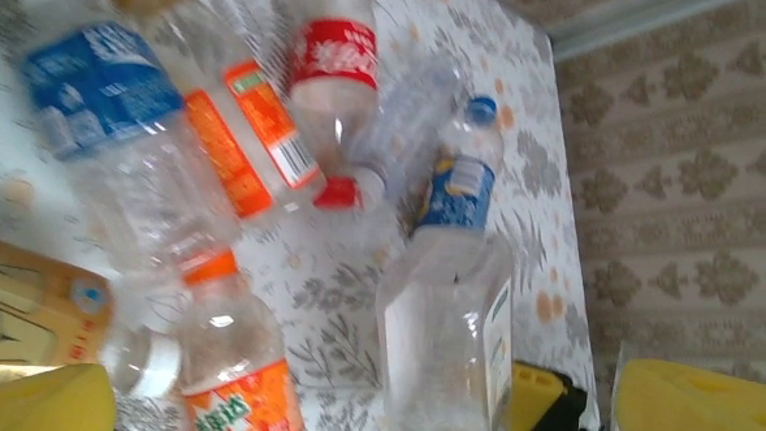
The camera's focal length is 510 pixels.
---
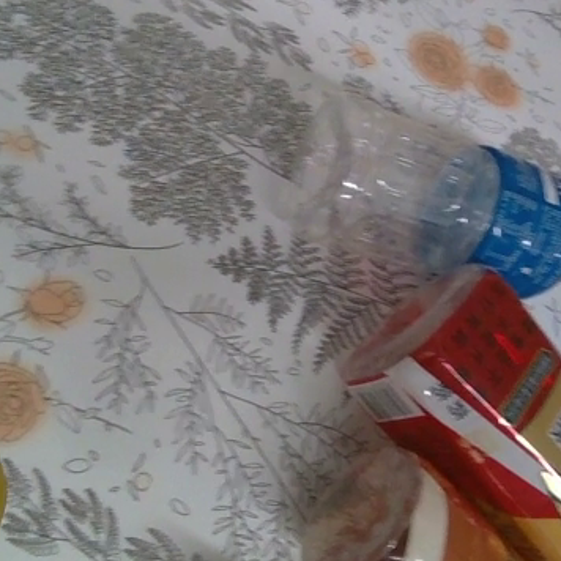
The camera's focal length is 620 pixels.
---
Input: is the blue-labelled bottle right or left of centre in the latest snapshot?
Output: Right.
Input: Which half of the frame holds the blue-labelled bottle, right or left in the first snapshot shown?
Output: Left.
